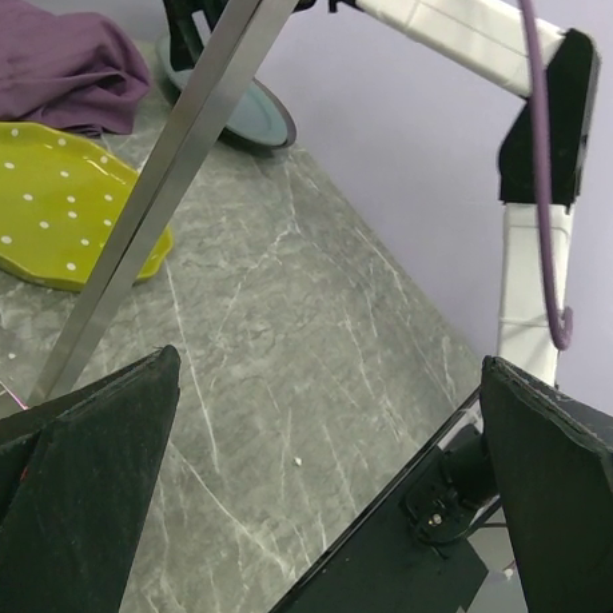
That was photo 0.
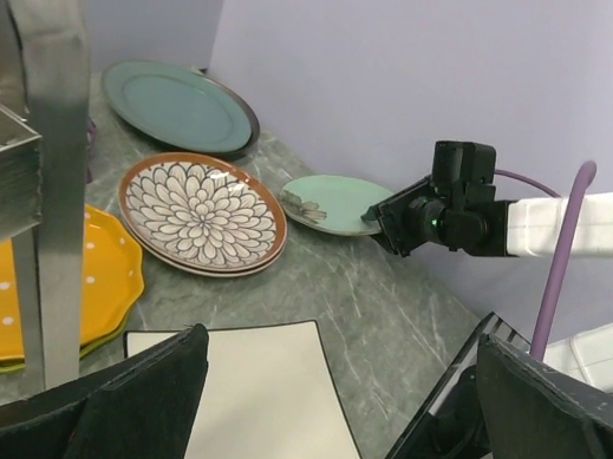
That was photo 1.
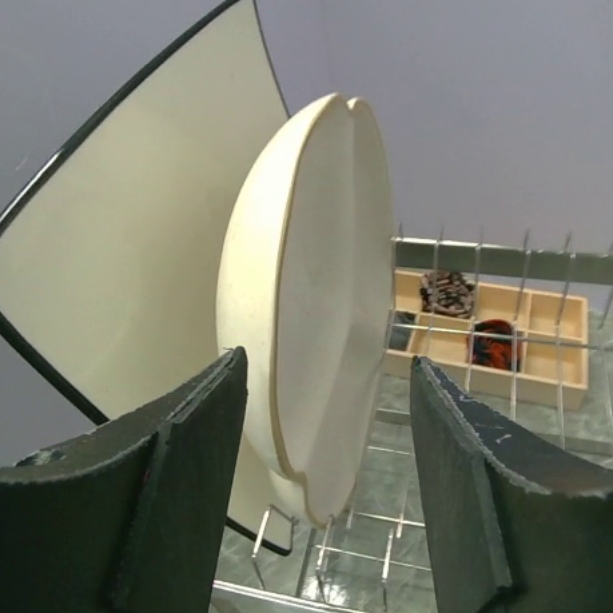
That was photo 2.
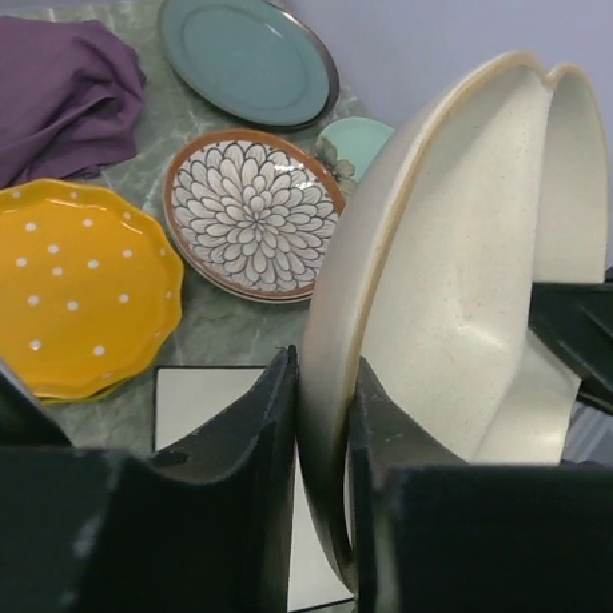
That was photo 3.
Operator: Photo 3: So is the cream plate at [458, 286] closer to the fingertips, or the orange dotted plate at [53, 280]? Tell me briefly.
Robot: Go with the cream plate.
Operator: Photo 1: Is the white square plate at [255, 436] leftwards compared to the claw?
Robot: Yes.
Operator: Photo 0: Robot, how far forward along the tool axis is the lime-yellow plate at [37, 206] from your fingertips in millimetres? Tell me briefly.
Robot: Roughly 271 mm.
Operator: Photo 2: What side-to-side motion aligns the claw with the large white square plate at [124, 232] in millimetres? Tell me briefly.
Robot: I'd say 79 mm to the left.
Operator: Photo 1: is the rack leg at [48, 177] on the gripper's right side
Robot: No.
